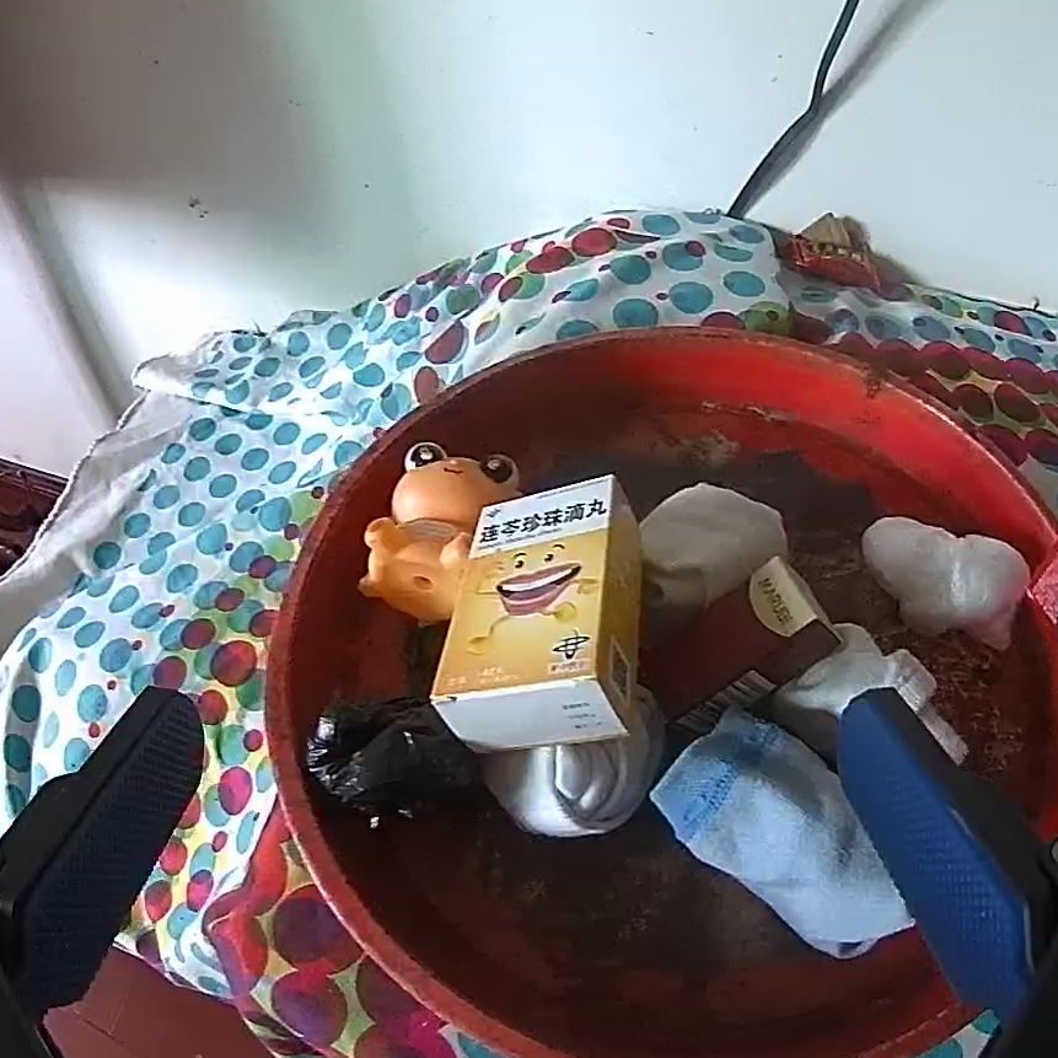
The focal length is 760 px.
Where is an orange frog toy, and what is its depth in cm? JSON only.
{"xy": [415, 554], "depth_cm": 26.2}
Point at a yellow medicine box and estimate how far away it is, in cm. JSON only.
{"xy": [538, 660], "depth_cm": 19.9}
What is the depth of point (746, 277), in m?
0.411
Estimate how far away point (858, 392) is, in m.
0.338
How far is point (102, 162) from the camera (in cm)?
57.2
